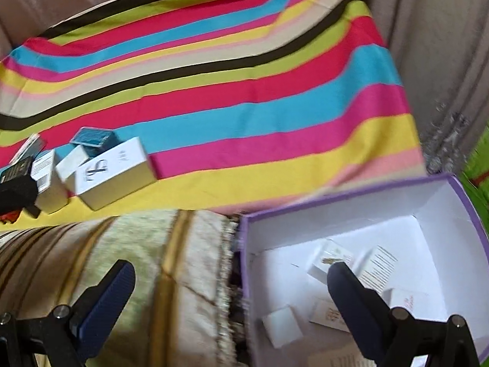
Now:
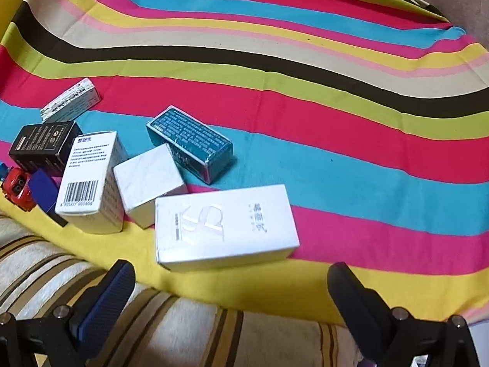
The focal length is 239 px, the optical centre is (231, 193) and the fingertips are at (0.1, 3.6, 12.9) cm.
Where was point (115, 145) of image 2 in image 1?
[54, 156]
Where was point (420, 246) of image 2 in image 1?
[272, 143]
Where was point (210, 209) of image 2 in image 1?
[100, 162]
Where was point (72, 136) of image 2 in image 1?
[31, 162]
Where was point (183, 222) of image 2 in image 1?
[87, 172]
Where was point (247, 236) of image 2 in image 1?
[118, 165]
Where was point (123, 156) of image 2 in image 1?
[59, 160]
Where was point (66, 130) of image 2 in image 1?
[28, 161]
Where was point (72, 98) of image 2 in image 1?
[28, 147]
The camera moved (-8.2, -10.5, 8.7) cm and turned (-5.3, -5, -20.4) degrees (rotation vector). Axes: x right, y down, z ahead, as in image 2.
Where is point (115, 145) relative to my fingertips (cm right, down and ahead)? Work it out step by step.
Match in image 1: (54, 156)
Lens distortion: too large to triangulate
Estimated depth ≈ 15.8 cm
Right of the camera ≈ -8.6 cm
Down from the camera ≈ -3.5 cm
Offset = (right, down, depth) - fingertips = (-8.6, -3.5, 15.8) - (0.1, 3.6, 12.9) = (-8.7, -7.1, 2.9) cm
Would the fingertips close on that exact spot? no
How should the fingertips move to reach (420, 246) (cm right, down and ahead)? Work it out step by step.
Match in image 1: (272, 143)
Lens distortion: too large to triangulate
Estimated depth ≈ 16.3 cm
Right of the camera ≈ 17.1 cm
Down from the camera ≈ 4.8 cm
Offset = (right, down, depth) - fingertips = (17.1, 4.8, 16.3) - (0.1, 3.6, 12.9) = (17.0, 1.2, 3.4) cm
Would the fingertips close on that exact spot? no
